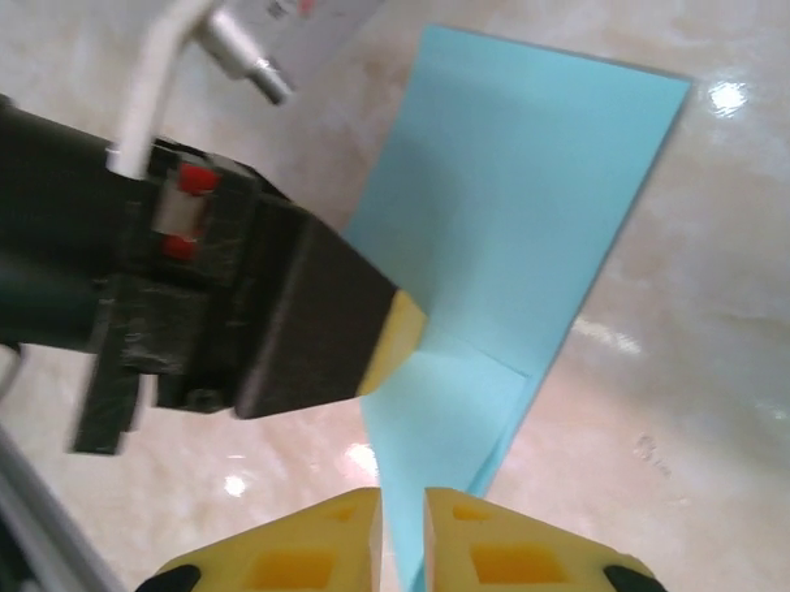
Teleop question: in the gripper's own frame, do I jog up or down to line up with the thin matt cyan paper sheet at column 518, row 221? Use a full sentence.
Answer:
In the end effector's frame, pointing straight at the thin matt cyan paper sheet at column 518, row 221 requires the gripper to move up.
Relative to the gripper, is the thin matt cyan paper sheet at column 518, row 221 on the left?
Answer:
No.
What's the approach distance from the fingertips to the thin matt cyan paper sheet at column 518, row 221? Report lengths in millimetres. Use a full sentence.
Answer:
The thin matt cyan paper sheet at column 518, row 221 lies ahead of the gripper tips, along the gripper axis, by 101 millimetres.
